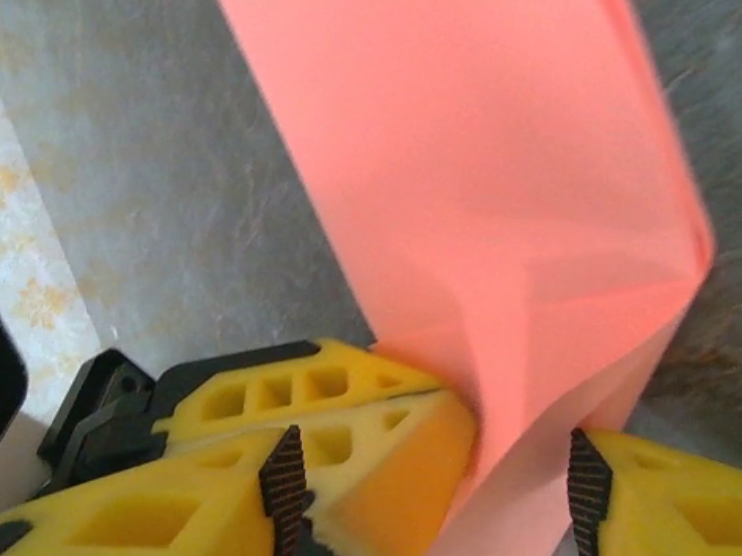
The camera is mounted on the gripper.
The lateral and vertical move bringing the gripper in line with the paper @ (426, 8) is 0.002 m to the left and 0.060 m up.
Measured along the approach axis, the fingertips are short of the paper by 0.044 m.
